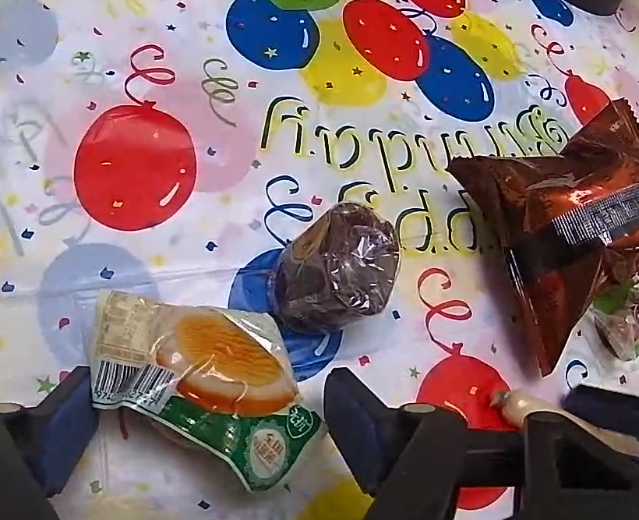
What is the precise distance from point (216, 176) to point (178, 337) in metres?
0.077

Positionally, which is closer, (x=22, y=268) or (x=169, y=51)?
(x=22, y=268)

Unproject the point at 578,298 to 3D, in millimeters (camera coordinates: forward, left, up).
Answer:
(187, -90, -14)

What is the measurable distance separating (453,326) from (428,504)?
0.433 feet

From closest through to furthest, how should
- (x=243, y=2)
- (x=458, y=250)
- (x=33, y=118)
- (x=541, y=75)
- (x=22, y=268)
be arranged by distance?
(x=22, y=268) → (x=33, y=118) → (x=458, y=250) → (x=243, y=2) → (x=541, y=75)

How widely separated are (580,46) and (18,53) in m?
0.296

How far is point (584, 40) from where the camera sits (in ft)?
1.010

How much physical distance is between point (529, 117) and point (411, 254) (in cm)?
10.7

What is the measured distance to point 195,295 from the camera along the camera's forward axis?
0.180 metres

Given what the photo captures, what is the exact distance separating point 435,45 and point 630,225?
5.19 inches

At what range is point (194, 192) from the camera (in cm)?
19.5

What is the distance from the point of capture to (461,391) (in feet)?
0.630

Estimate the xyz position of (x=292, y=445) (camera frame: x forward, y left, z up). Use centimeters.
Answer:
(14.1, 0.6, -4.6)

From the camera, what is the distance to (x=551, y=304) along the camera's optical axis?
0.629 ft

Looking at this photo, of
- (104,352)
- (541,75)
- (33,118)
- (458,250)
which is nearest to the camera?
(104,352)

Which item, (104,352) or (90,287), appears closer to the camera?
(104,352)

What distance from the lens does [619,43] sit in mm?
322

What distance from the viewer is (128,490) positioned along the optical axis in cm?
15.0

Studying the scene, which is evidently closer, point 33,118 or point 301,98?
point 33,118

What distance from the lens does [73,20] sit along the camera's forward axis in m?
0.212

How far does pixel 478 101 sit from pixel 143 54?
148 millimetres

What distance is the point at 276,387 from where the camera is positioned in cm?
14.1

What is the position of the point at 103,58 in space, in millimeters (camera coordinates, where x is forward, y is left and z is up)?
(208, 83, 80)
